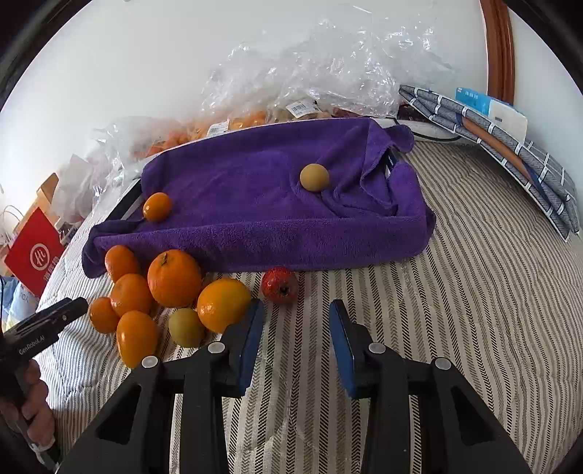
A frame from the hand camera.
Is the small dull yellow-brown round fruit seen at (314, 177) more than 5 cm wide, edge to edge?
No
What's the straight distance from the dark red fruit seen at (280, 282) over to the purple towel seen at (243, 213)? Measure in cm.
9.7 cm
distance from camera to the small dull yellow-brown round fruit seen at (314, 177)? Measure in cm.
18.9 cm
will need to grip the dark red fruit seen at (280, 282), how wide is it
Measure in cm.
2.2 cm
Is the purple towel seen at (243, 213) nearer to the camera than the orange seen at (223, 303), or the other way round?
The orange
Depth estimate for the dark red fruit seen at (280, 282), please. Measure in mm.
130 mm
